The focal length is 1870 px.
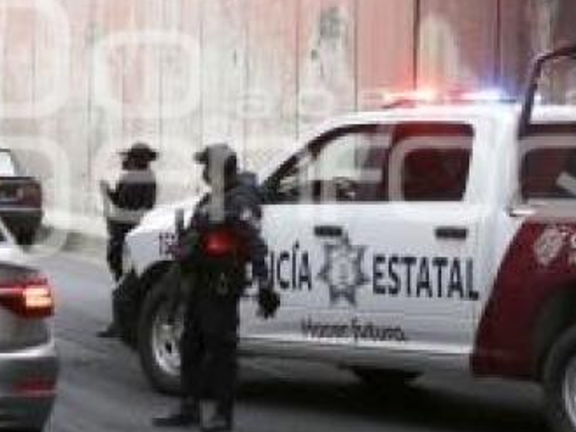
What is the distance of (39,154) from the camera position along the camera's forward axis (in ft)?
101

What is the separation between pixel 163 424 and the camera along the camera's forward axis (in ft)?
34.4

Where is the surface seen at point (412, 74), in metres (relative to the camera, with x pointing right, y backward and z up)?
(1.32, -19.86, 1.51)

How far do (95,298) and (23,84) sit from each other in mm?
14066

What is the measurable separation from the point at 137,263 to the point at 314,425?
198 cm

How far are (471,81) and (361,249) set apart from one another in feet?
25.8

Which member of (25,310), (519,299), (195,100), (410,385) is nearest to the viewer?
(25,310)

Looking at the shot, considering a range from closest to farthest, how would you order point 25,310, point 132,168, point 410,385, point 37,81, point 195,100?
point 25,310 < point 410,385 < point 132,168 < point 195,100 < point 37,81

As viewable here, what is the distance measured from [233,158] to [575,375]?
2.37m

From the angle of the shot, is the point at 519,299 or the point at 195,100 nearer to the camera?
the point at 519,299

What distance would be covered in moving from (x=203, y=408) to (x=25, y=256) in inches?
111

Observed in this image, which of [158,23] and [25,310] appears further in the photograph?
[158,23]

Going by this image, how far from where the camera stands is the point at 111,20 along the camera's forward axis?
2813cm

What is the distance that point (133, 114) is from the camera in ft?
89.3

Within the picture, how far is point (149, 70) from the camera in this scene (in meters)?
26.7

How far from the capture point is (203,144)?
974 inches

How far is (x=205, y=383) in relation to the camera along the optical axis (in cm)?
1054

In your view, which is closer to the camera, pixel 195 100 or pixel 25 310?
pixel 25 310

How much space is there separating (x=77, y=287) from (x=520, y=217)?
32.5 ft

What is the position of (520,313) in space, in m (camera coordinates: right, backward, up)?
(1.25, -10.05, -0.52)

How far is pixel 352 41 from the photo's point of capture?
70.0ft

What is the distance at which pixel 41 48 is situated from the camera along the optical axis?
31.1 metres

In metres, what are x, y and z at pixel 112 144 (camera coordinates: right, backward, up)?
(-2.60, -27.74, 1.07)
